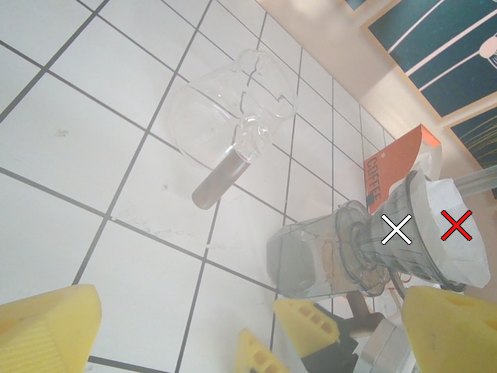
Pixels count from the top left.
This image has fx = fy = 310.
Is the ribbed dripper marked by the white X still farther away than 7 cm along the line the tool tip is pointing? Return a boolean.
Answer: True
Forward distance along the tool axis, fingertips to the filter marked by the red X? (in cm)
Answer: 15.1 cm.
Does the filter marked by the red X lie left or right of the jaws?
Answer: Right.
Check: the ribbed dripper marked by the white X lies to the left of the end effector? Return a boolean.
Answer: False
